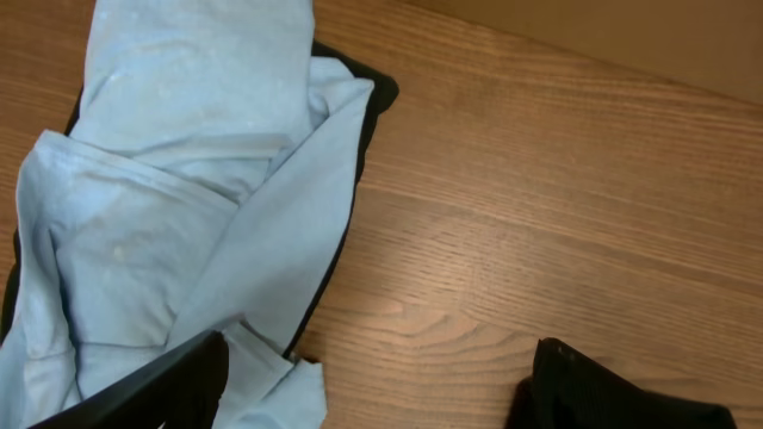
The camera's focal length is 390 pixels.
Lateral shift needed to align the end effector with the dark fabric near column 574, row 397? 3.9 cm right, roughly.
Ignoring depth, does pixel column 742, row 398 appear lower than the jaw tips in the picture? Yes.
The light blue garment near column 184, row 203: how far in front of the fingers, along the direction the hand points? 18.6 cm from the fingertips.
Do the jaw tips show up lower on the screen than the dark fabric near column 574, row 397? No.
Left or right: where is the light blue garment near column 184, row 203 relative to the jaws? For the light blue garment near column 184, row 203, it's left.
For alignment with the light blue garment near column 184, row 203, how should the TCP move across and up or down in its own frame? You'd move 14.5 cm left and 4.4 cm down.
